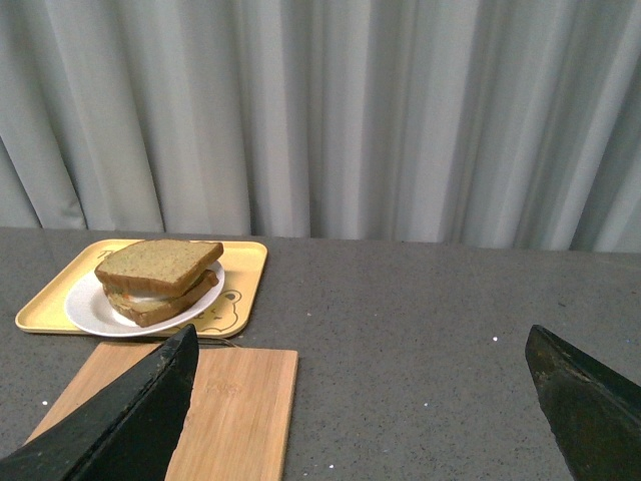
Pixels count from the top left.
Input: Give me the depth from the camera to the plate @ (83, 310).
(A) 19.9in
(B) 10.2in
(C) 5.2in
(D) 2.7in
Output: (A)
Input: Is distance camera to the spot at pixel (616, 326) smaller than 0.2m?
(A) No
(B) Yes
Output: (A)
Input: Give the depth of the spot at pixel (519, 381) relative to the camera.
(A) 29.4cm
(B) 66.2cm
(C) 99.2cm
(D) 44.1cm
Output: (D)
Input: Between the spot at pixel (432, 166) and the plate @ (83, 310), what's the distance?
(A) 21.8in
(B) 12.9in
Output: (A)
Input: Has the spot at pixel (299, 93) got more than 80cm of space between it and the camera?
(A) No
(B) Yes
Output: (A)
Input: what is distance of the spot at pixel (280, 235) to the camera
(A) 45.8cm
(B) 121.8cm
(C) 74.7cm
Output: (C)
